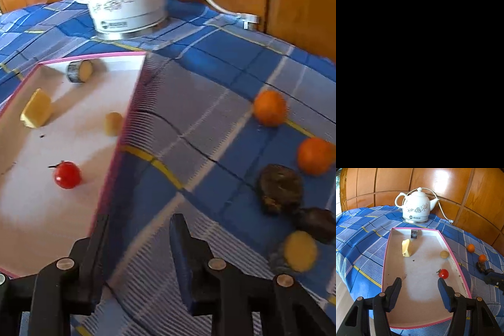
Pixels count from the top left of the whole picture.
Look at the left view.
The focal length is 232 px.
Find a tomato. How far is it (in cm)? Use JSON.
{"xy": [67, 174], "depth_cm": 20.4}
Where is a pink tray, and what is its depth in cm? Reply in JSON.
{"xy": [94, 146], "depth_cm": 24.4}
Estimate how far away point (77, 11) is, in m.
0.560
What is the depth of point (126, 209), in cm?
18.9
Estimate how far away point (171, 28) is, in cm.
39.0
